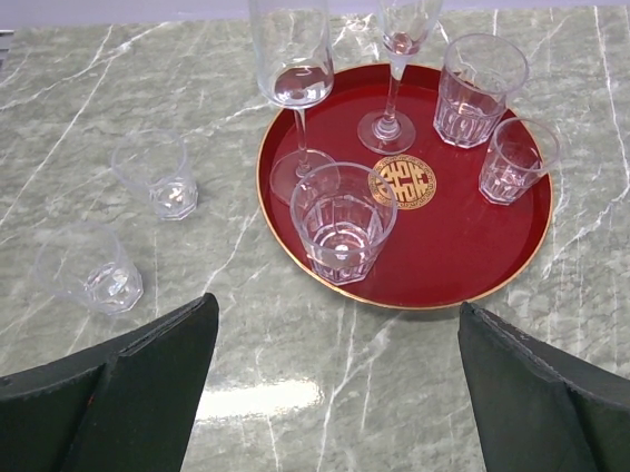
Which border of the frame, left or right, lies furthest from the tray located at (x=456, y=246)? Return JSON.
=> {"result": "left"}
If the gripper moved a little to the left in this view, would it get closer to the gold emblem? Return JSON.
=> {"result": "no"}
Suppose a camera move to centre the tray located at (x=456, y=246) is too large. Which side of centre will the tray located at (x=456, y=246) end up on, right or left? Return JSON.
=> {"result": "left"}
